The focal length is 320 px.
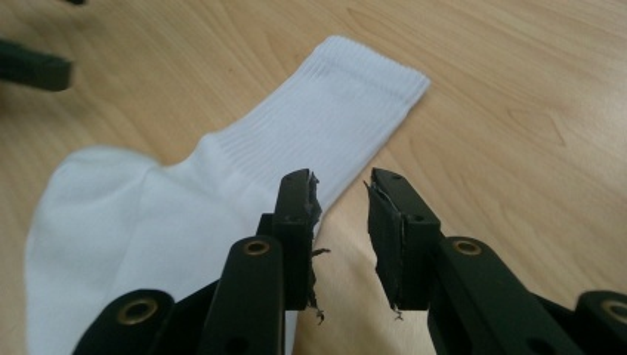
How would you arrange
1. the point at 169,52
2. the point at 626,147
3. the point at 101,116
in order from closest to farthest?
1. the point at 626,147
2. the point at 101,116
3. the point at 169,52

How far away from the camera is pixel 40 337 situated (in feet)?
0.460

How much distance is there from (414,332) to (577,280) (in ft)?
0.231

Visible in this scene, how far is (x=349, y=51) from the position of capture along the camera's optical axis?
0.619 feet

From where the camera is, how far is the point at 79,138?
0.637 ft

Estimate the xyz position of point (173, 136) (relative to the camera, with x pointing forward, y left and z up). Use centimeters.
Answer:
(18.6, 8.1, 2.3)

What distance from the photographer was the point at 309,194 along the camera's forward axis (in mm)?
91

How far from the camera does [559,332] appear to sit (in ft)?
0.161

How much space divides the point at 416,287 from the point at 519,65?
17.1 cm

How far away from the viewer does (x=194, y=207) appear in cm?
16.3

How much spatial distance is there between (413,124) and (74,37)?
0.838ft

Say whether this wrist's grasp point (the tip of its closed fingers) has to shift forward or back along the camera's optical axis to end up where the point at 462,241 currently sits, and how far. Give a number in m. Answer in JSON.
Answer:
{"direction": "back", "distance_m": 0.040}

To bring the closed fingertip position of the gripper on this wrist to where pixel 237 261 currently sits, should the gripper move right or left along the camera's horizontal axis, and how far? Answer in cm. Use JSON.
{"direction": "left", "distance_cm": 2.4}

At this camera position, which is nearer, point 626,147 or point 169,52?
point 626,147

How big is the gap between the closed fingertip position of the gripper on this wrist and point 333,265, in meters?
0.045

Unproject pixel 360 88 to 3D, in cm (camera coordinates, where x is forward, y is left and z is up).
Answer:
(18.2, -2.7, 5.0)

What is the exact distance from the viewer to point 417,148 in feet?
0.546

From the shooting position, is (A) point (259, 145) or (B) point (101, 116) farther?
(B) point (101, 116)

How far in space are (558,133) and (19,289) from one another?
0.276 meters

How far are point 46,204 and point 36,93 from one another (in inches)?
3.83

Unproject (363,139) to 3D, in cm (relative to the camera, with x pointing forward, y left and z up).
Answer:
(17.0, -2.6, 2.0)

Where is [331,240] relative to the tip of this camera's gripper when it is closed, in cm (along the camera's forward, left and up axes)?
(3.6, 0.0, -2.3)

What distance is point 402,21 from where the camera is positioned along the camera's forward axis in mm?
213

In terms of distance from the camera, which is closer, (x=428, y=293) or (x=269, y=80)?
(x=428, y=293)

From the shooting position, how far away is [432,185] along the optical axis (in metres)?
0.156

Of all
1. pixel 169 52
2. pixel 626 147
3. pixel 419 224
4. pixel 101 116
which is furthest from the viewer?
pixel 169 52

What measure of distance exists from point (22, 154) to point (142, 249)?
11.2cm
